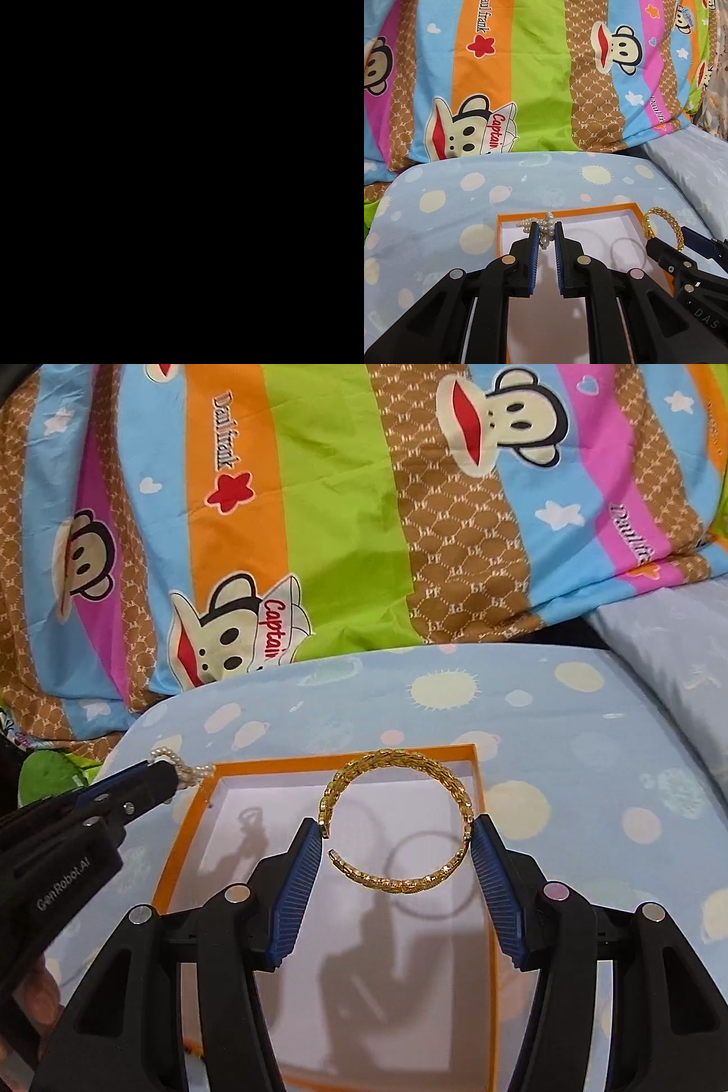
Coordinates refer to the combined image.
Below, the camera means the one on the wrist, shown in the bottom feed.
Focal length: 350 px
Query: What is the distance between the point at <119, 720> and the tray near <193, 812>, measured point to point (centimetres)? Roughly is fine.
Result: 41 cm
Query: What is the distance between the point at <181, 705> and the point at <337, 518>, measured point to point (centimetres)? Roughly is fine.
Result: 31 cm
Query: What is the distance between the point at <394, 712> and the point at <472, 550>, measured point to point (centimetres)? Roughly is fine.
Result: 23 cm
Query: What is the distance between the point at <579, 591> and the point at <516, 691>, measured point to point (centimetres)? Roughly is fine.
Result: 18 cm
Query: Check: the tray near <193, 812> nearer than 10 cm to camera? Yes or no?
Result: no
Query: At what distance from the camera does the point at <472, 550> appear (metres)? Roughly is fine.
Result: 0.36 m
